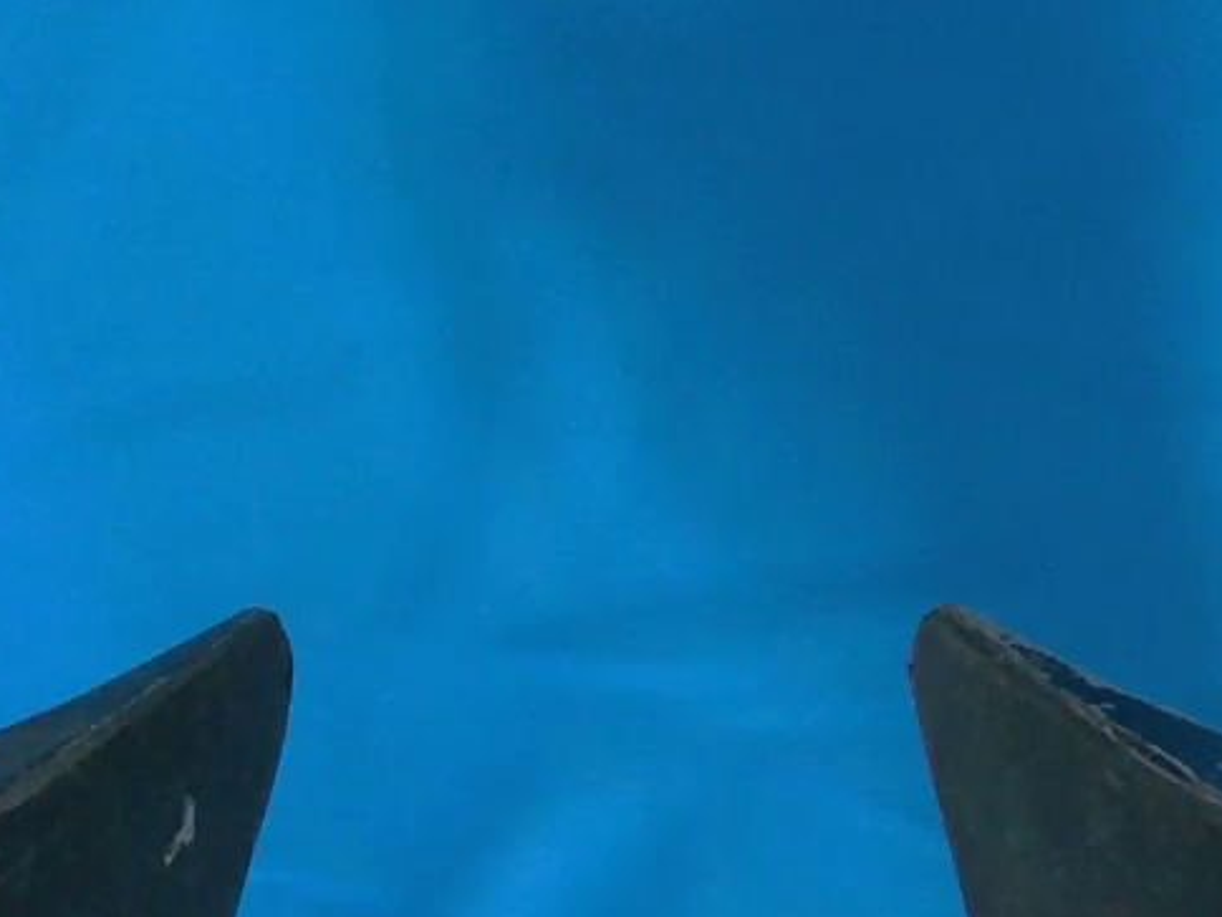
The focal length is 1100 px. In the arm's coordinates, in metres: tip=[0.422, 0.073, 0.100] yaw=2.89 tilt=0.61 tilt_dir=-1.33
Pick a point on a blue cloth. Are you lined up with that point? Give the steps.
Blue cloth: pixel (592, 281)
Spot straight below the gripper: (742, 437)
Error right in the picture ~ -0.033 m
Error up in the picture ~ 0.032 m
Picture right, in the arm's axes = (cos(yaw), sin(yaw)) = (cos(2.89), sin(2.89)) = (-0.969, 0.249)
Picture up, in the arm's axes = (-sin(yaw), cos(yaw)) = (-0.249, -0.969)
Move = error right * picture right + error up * picture up = -0.033 * (-0.969, 0.249) + 0.032 * (-0.249, -0.969) = (0.024, -0.039) m
New position = tip + move = (0.422, 0.073) + (0.024, -0.039) = (0.446, 0.034) m
Length of the move = sqrt(0.024**2 + (-0.039)**2) = 0.046 m
Lined up (within 0.02 m)? 0.046 >= 0.02, so no
